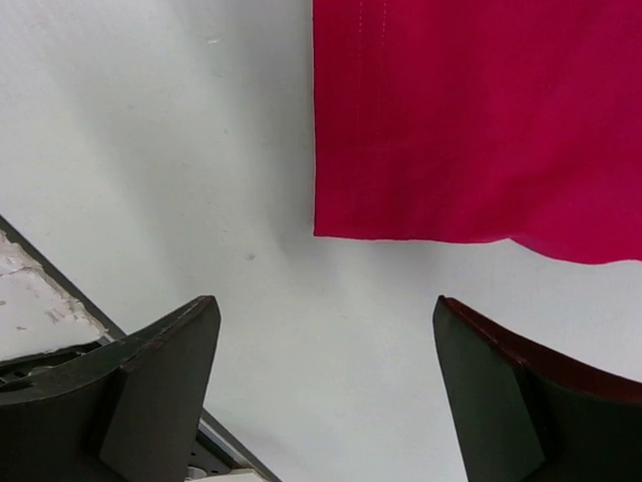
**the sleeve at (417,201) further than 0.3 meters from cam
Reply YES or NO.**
NO.

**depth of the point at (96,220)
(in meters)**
0.189 meters, roughly.

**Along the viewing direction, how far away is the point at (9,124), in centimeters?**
15.7 centimeters from the camera.

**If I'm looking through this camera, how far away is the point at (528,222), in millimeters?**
It's roughly 186 millimeters from the lens.

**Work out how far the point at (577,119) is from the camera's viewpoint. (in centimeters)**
That's 15.5 centimeters.

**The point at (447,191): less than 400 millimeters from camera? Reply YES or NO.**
YES.

